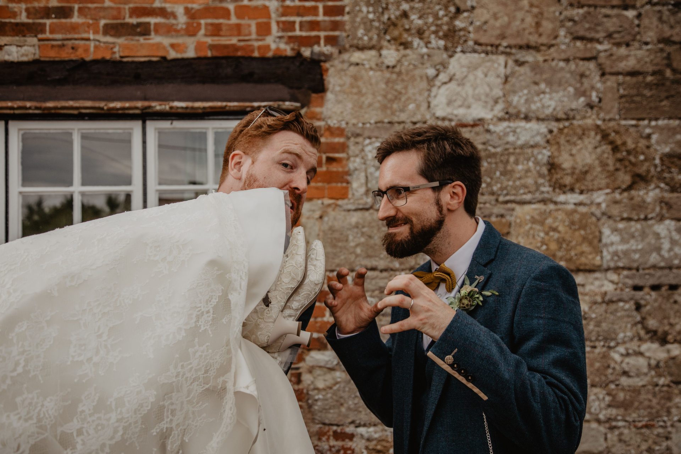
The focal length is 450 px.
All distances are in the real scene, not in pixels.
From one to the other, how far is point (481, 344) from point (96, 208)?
287 cm

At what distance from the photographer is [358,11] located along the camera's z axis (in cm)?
307

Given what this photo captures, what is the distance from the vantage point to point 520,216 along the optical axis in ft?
9.96

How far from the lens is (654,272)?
2980 millimetres

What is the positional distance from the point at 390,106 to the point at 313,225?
959 millimetres

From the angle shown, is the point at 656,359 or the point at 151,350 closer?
the point at 151,350

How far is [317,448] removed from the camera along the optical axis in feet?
9.66

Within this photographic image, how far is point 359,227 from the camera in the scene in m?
3.04

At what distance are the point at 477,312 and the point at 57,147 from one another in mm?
3065

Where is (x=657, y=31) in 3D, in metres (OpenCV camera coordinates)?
(2.15, -1.33, 3.09)

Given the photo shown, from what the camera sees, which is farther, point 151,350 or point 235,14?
point 235,14

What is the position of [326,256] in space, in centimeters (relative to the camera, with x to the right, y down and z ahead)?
(-9, 19, 301)

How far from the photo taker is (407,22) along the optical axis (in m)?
3.08

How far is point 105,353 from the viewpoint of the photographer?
118 centimetres

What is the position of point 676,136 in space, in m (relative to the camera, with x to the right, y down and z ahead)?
(2.25, -0.60, 3.04)

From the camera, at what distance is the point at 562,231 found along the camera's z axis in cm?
301

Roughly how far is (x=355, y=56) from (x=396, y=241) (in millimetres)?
1604

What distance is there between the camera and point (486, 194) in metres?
3.05

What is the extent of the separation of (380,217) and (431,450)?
0.96 meters

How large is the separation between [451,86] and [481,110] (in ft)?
0.86

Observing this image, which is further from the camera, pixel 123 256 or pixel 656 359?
pixel 656 359
